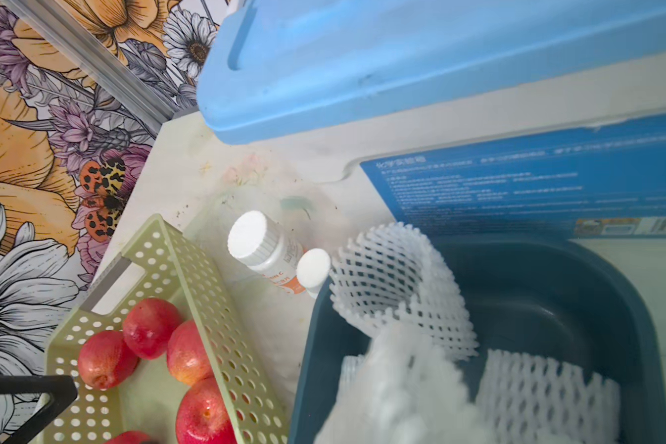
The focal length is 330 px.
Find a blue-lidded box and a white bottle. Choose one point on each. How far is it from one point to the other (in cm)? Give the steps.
Blue-lidded box: at (354, 37), depth ≈ 12.2 cm
White bottle: at (261, 245), depth ≈ 26.2 cm
Offset across the image ≈ 8.2 cm
Depth offset = 26.2 - 12.2 = 14.0 cm
Straight-line distance = √(offset across the image² + depth offset²) = √(8.2² + 14.0²) = 16.2 cm
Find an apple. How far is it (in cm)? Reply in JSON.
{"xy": [205, 427], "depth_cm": 25.3}
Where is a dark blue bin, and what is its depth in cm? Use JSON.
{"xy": [551, 303], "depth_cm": 19.8}
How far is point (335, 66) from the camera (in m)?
0.123
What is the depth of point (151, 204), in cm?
55.9
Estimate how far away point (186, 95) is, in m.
0.627
